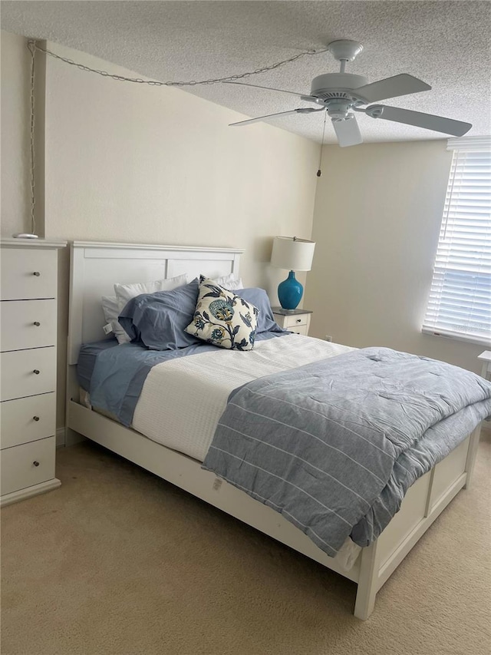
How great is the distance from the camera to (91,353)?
9.68 ft

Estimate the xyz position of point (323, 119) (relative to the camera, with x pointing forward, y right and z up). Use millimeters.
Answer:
(3842, 584, 1560)

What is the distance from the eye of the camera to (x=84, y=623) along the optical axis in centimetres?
179

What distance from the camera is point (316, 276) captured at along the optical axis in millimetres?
5047

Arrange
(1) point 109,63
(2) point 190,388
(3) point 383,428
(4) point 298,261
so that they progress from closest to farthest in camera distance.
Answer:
(3) point 383,428 < (2) point 190,388 < (1) point 109,63 < (4) point 298,261

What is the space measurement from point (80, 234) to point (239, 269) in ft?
5.12

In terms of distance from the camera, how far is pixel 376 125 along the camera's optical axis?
3826 mm

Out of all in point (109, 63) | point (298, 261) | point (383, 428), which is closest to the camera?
point (383, 428)

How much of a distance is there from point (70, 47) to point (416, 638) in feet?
10.4

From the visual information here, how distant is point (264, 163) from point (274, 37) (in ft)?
6.44

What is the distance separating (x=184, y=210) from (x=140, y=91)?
0.82 m

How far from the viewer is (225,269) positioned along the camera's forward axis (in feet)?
13.3

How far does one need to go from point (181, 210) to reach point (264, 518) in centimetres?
226

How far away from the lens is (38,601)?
1.87 meters

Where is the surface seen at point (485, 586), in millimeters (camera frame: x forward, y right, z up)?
(2176, 1019, -1099)

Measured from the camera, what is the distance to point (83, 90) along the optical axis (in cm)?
287

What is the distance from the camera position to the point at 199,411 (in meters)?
2.36

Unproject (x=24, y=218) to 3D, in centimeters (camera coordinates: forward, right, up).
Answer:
(277, -120, 59)

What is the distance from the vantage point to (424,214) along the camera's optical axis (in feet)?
14.2

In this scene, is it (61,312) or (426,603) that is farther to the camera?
(61,312)

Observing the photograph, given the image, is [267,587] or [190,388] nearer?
[267,587]

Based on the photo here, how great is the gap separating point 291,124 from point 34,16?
227 cm

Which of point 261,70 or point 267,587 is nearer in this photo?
point 267,587
